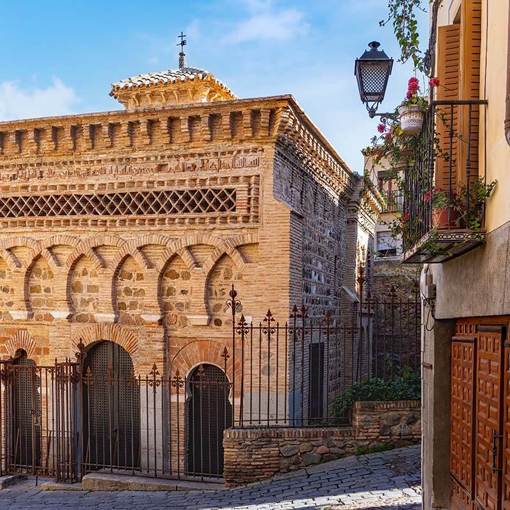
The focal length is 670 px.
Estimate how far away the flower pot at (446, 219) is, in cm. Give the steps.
Edges: (431, 218), (458, 218)
Actual span ≈ 18.3 cm
Span in pixels = 458 − 431 = 27 px
Distance from the camera = focal length × actual span / span in pixels = 670 × 18.3 / 27 = 454.1 cm
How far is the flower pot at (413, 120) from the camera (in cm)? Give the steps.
Edges: (411, 104), (411, 135)
Actual span ≈ 25.6 cm
Span in pixels = 135 − 104 = 31 px
Distance from the camera = focal length × actual span / span in pixels = 670 × 25.6 / 31 = 553.3 cm
